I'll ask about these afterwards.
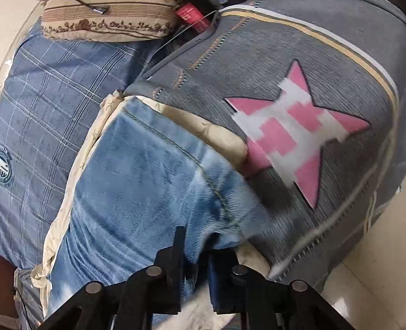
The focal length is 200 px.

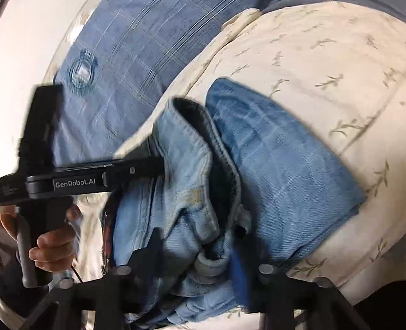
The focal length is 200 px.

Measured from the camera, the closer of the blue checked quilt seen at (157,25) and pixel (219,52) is pixel (219,52).
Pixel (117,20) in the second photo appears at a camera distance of 44 centimetres.
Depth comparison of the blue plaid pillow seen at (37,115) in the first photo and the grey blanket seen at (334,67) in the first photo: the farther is the blue plaid pillow.
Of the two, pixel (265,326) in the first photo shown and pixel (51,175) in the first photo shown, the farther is pixel (51,175) in the first photo shown.
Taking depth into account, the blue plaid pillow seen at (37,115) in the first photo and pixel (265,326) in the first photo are 67 centimetres apart.
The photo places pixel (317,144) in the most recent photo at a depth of 11 centimetres.
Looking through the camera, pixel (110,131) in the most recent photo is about 59 centimetres away.
